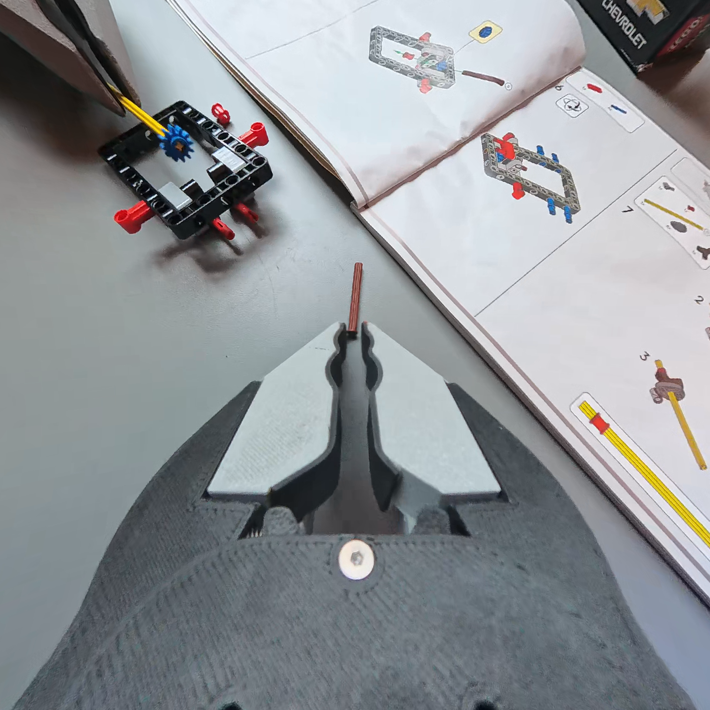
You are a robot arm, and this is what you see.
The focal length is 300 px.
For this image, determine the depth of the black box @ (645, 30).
19.4 cm
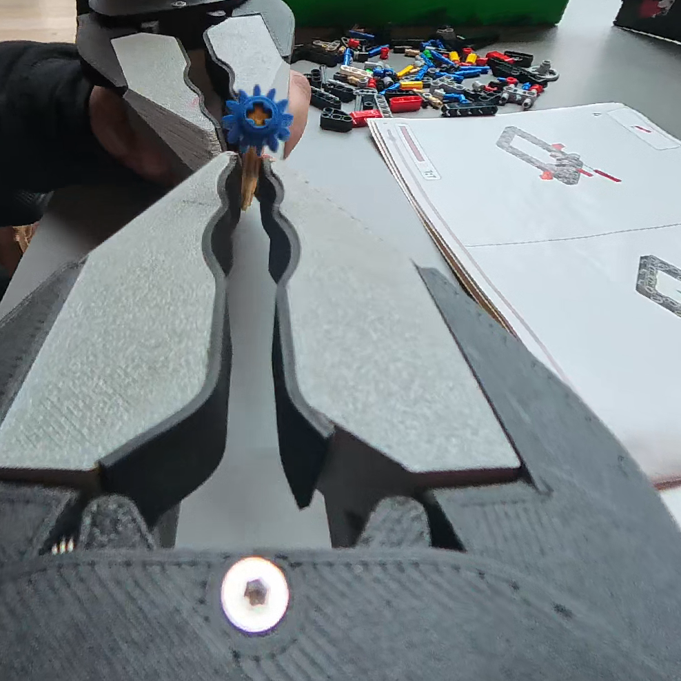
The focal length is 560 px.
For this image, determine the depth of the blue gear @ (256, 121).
10.2 cm
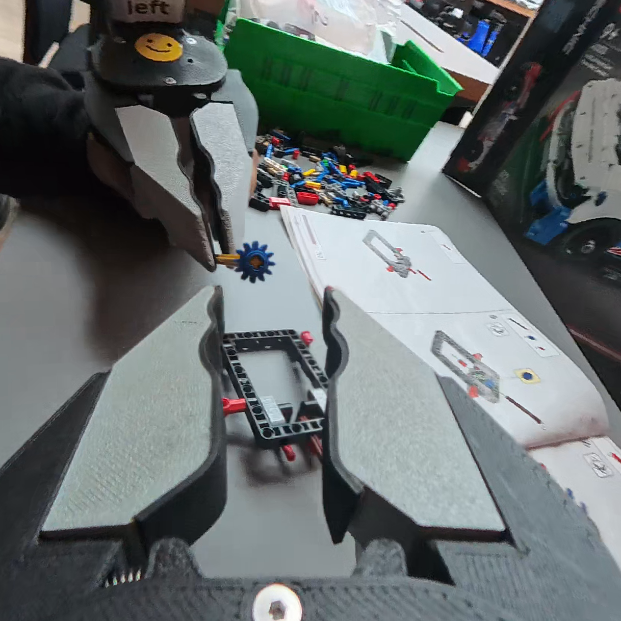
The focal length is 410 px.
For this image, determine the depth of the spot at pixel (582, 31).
47.7 cm
